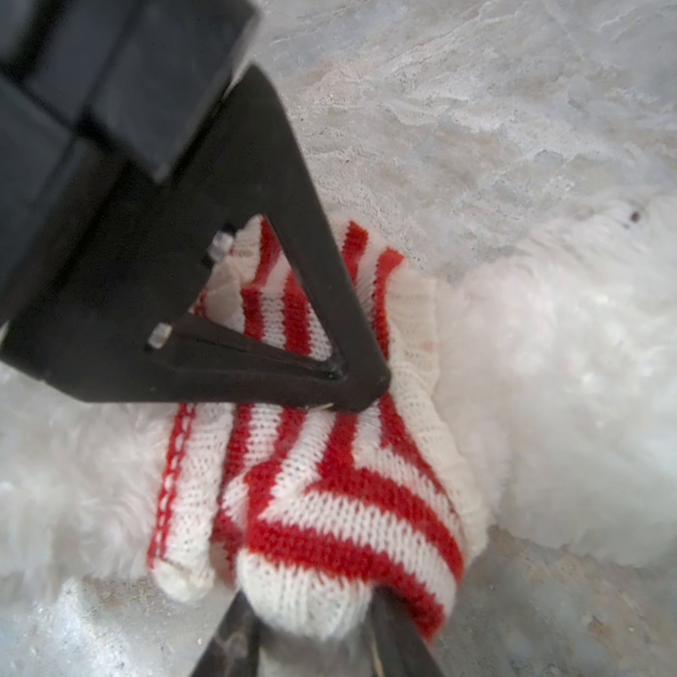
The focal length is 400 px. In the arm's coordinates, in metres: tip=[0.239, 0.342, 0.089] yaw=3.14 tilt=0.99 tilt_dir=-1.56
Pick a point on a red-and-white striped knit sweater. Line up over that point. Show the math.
Red-and-white striped knit sweater: at (337, 504)
Spot straight below the gripper: (302, 609)
Offset right in the image ≈ 0.009 m
Offset up in the image ≈ 0.019 m
Image right, in the arm's axes = (cos(yaw), sin(yaw)) = (cos(3.14), sin(3.14)) = (-1.000, 0.002)
Image up, in the arm's axes = (-sin(yaw), cos(yaw)) = (-0.002, -1.000)
Move = offset right × image right + offset up × image up = 0.009 × (-1.000, 0.002) + 0.019 × (-0.002, -1.000) = (-0.009, -0.019) m
Goal = tip + move = (0.239, 0.342) + (-0.009, -0.019) = (0.230, 0.323) m
Distance to move = √((-0.009)² + (-0.019)²) = 0.021 m
Lined up already (within 0.02 m)? 0.021 ≥ 0.02, so no
